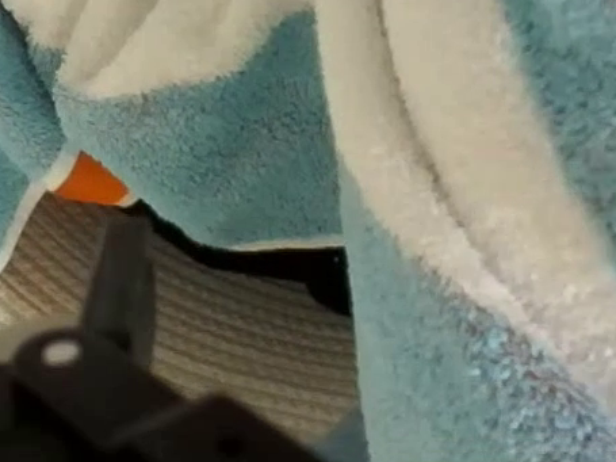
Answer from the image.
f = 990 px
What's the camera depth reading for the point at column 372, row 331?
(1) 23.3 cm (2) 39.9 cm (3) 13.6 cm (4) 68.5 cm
1
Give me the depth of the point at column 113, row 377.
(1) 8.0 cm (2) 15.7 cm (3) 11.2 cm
3
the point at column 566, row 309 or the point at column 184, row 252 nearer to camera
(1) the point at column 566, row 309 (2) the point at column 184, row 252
1
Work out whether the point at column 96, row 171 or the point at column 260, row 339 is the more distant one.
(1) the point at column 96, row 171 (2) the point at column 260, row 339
2
